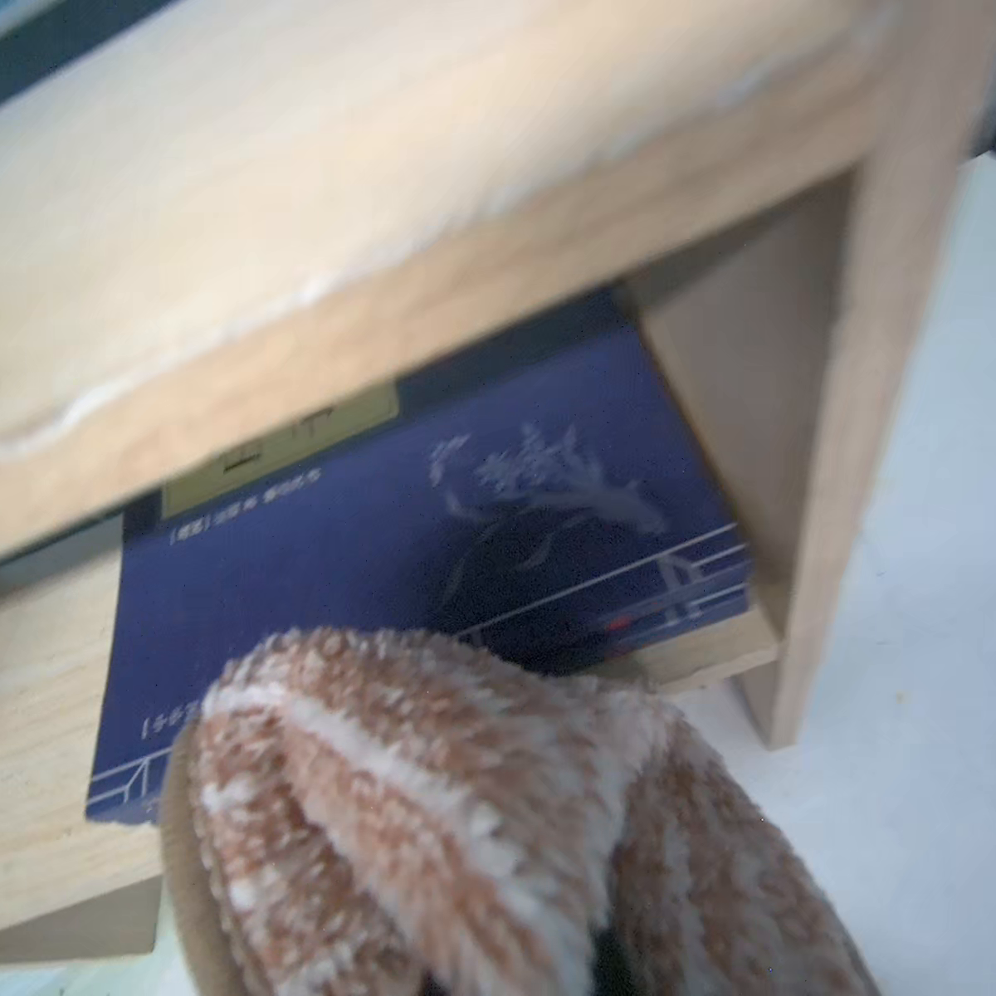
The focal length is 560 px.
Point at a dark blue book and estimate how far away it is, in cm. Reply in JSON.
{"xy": [518, 520], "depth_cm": 15.4}
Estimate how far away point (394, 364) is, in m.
0.06
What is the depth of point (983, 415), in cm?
29.5
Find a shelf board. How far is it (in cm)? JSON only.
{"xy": [236, 222], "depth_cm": 6.4}
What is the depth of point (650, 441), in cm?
15.4
